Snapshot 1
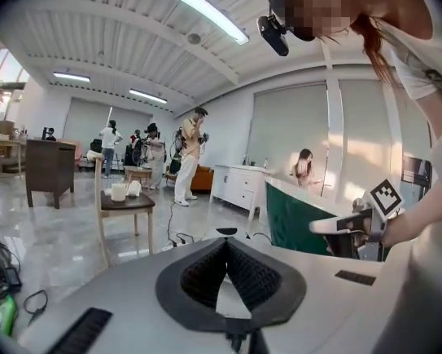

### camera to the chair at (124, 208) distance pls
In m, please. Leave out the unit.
0.58

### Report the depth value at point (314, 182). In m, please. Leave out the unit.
1.71

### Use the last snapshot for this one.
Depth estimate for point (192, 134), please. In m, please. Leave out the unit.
1.96

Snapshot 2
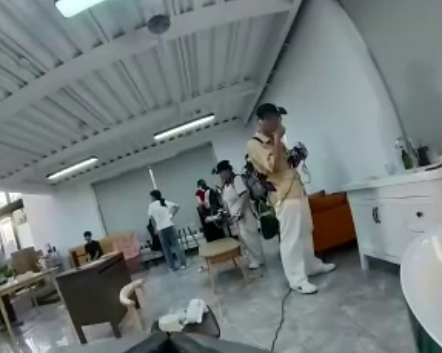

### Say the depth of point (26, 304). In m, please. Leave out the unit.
3.21

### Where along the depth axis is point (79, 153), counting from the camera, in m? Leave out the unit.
4.01

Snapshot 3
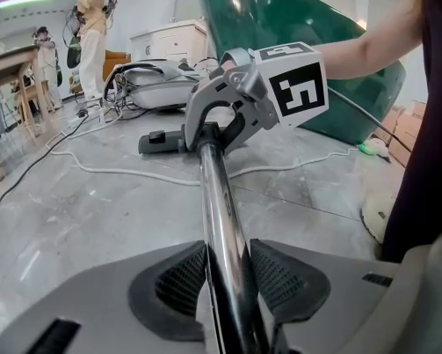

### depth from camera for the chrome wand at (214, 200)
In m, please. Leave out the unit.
0.11

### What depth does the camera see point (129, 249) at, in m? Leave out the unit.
0.13

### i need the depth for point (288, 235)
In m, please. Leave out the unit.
0.16

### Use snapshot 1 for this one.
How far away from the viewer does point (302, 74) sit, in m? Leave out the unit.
1.67

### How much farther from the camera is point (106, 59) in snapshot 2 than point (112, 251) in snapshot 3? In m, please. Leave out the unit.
2.03

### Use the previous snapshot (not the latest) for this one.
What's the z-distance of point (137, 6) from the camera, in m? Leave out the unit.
1.92

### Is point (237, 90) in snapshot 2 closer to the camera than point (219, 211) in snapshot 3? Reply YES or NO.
NO

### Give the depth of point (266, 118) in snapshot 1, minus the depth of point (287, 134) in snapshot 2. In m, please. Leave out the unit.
-1.85

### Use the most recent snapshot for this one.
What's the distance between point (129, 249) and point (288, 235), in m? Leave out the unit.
0.21

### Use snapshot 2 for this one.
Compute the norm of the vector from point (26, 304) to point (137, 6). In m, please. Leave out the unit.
5.40

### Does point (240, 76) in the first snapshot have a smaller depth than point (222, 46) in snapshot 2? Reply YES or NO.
YES

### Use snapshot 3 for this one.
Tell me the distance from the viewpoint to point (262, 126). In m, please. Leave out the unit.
0.19

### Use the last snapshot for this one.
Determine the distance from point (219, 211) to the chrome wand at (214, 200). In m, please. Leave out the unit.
0.01

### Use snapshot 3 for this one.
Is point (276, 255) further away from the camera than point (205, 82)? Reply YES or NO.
NO

